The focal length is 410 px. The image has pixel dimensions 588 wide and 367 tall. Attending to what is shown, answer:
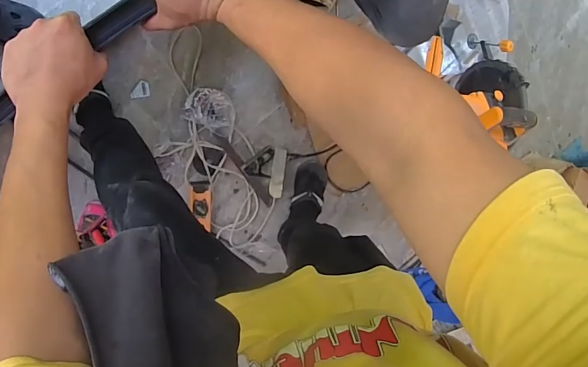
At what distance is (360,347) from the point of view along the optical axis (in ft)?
1.030

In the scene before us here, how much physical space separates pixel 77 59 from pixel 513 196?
0.364 metres

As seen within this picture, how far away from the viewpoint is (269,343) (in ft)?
1.268

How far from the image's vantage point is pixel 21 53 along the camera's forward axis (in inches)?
12.00

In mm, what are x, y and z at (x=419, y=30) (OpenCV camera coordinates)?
(223, -262, 661)

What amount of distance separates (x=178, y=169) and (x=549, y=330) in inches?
40.08

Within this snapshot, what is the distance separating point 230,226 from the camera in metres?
1.187

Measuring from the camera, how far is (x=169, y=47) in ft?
3.142

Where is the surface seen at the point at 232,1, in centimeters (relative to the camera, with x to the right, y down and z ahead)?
(-5.6, -16.6, 34.8)

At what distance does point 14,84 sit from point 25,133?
0.200 ft

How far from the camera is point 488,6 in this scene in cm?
121.7

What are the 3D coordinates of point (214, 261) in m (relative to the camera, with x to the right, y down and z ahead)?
(-0.113, 0.114, 0.581)

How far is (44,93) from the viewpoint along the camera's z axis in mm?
309

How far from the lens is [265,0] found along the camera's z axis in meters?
0.330

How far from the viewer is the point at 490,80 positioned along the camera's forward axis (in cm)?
92.0
